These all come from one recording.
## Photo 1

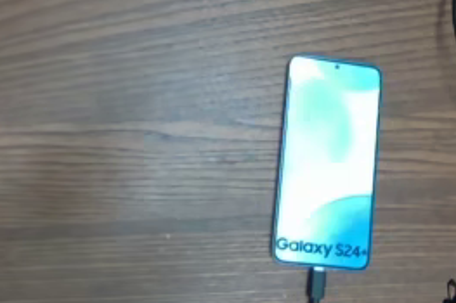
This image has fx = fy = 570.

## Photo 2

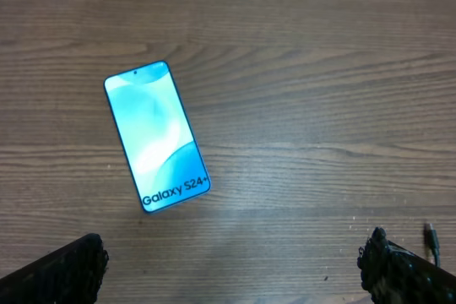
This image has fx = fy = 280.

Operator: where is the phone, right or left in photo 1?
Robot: Right
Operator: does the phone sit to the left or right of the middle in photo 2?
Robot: Left
